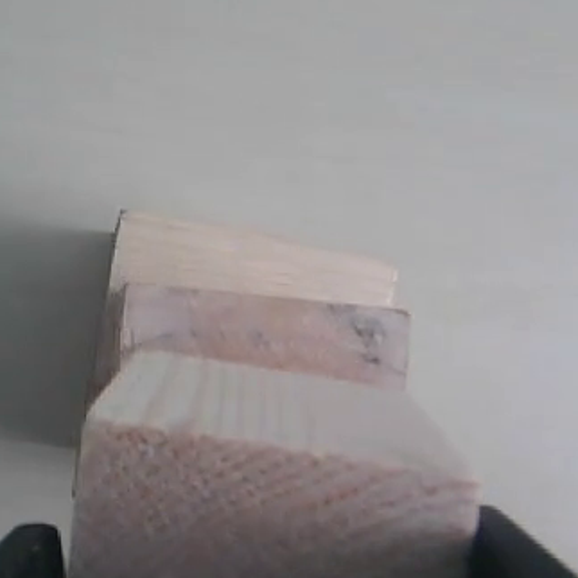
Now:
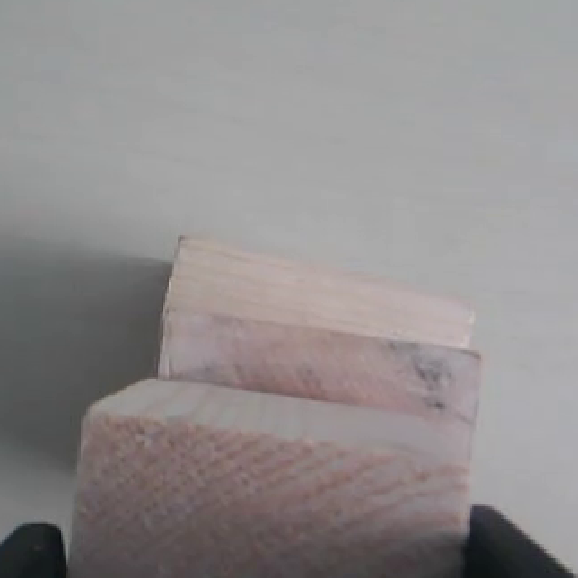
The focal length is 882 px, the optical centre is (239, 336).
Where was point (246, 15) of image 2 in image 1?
out of view
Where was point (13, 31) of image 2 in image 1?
out of view
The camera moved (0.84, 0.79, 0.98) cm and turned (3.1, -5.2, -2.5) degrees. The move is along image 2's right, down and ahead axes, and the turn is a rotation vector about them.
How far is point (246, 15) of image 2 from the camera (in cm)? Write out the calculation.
Same point in image 1: out of view, so can't triangulate
Depth: about 31.2 cm
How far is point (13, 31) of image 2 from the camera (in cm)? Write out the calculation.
Same point in image 1: out of view, so can't triangulate
Depth: about 30.5 cm
